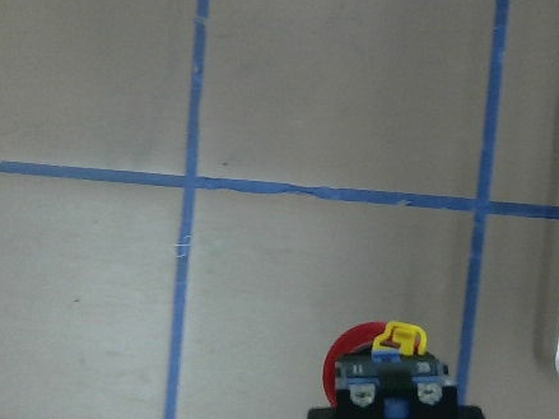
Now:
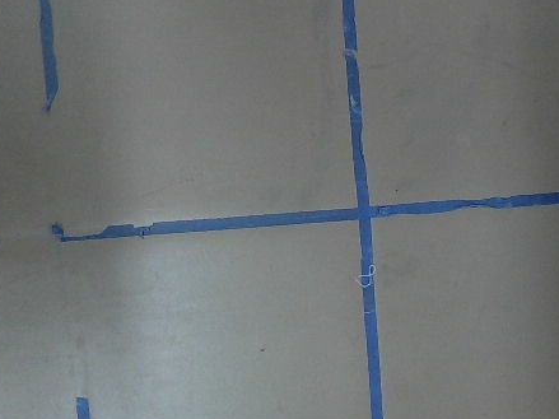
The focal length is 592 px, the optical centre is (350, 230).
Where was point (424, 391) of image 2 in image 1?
[223, 375]
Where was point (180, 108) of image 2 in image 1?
[39, 57]
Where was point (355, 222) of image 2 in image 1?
[181, 190]
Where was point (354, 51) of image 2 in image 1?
[204, 19]
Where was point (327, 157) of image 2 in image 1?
[163, 121]
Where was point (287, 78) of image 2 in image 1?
[137, 39]
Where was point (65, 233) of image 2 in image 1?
out of view
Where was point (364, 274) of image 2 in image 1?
[181, 244]
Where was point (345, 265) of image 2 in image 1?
[165, 231]
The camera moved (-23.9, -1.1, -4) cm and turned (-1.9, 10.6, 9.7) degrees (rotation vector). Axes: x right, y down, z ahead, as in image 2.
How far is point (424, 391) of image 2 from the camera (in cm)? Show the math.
Same point in image 1: (223, 375)
Lens distortion: small
Without the rotation = (223, 375) rotated by (1.9, -10.6, -9.7) degrees = (131, 391)
Disparity in x = 131 - 424 = -293 px
Pixels from centre = 131 - 350 = -219 px
Depth = (focal length × move right - pixels from centre × move ahead) / disparity = (592 × (-23.9) - (-219) × (-4)) / (-293) = (-14148.8 - 876) / (-293) = -15024.8 / (-293) = 51.3 cm
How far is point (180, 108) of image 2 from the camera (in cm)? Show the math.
Same point in image 1: (39, 57)
Lens distortion: small
Without the rotation = (39, 57) rotated by (1.9, -10.6, -9.7) degrees = (-153, 84)
Disparity in x = -153 - 180 = -333 px
Pixels from centre = -153 - 350 = -503 px
Depth = (focal length × move right - pixels from centre × move ahead) / disparity = (592 × (-23.9) - (-503) × (-4)) / (-333) = (-14148.8 - 2012) / (-333) = -16160.8 / (-333) = 48.5 cm
